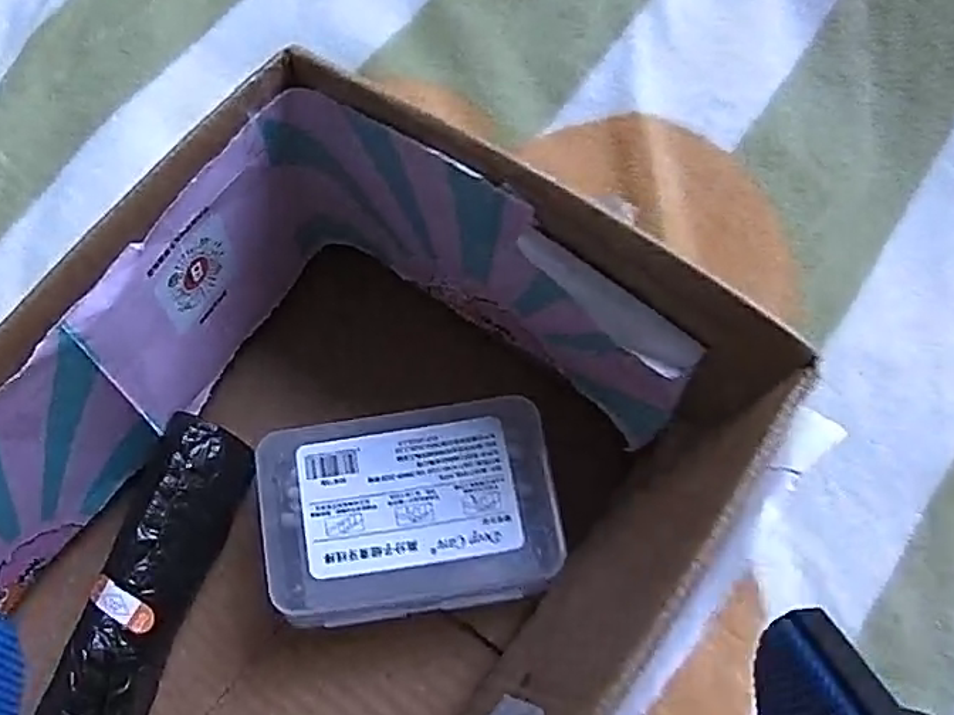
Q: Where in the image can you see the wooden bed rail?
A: There isn't a wooden bed rail in this view.
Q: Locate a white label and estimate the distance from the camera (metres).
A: (405, 510), 0.25 m
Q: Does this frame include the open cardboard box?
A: yes
